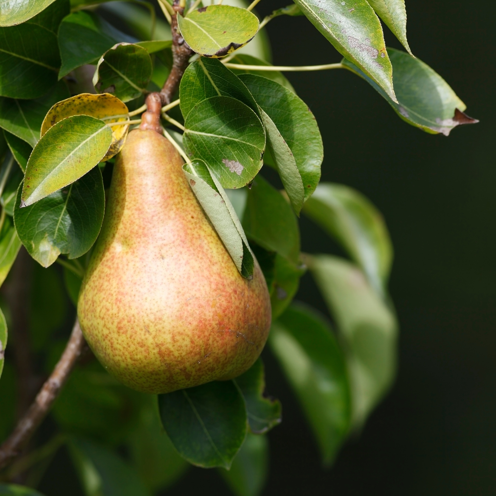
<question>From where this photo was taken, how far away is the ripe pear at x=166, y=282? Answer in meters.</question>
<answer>Approximately 0.314 m</answer>
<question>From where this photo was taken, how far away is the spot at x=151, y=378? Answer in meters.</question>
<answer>Approximately 0.317 m</answer>
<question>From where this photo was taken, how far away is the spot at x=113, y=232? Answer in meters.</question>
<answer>Approximately 0.327 m</answer>
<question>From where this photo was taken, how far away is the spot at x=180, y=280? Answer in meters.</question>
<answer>Approximately 0.314 m</answer>
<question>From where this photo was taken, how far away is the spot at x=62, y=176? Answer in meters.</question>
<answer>Approximately 0.311 m</answer>
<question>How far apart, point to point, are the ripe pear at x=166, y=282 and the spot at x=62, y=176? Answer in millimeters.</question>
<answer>Approximately 51 mm</answer>
